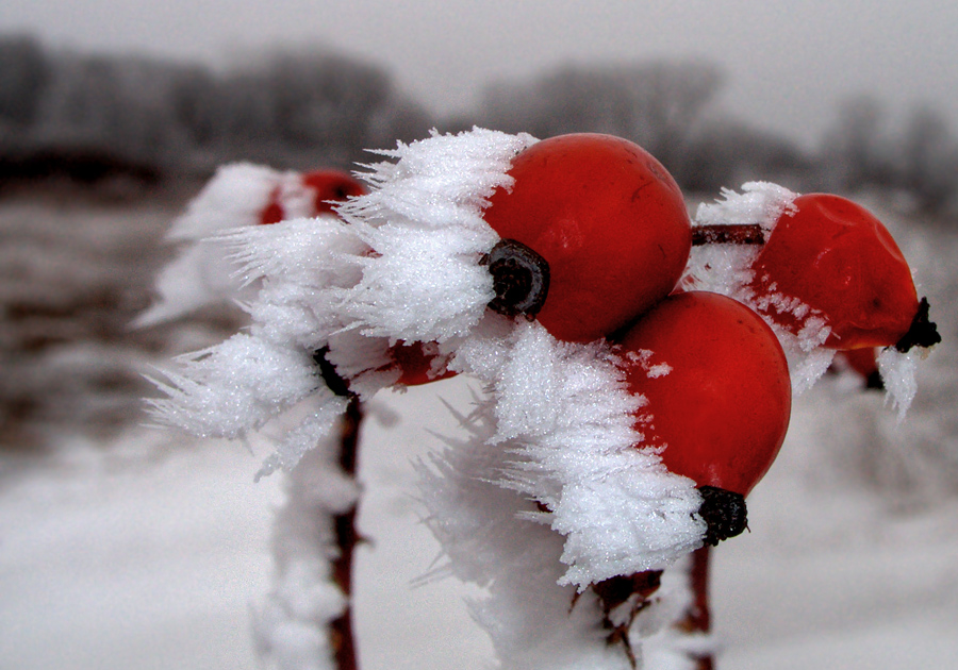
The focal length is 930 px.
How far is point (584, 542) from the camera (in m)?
0.056
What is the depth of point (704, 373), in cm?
5.7
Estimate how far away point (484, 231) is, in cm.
5.9
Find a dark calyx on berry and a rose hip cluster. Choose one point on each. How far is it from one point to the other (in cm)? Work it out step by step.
Dark calyx on berry: pixel (517, 279), depth ≈ 5.7 cm
Rose hip cluster: pixel (661, 330), depth ≈ 6.0 cm
Difference in the image plane ≈ 1.0 cm
Depth difference = 6.0 - 5.7 = 0.3 cm
Distance = √(difference in the image plane² + depth difference²) = √(1.0² + 0.3²) = 1.0 cm
